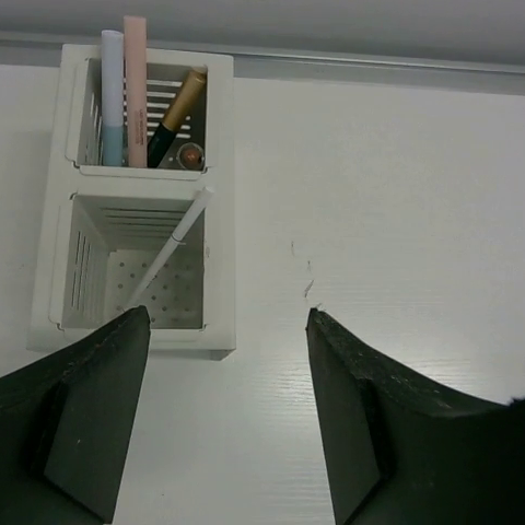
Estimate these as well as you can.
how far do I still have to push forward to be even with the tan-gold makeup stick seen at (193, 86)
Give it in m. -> The tan-gold makeup stick seen at (193, 86) is 0.181 m ahead.
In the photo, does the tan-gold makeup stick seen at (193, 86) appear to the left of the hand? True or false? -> True.
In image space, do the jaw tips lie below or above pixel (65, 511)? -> The jaw tips appear above pixel (65, 511) in the image.
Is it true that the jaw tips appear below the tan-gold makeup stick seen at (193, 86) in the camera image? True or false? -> True.
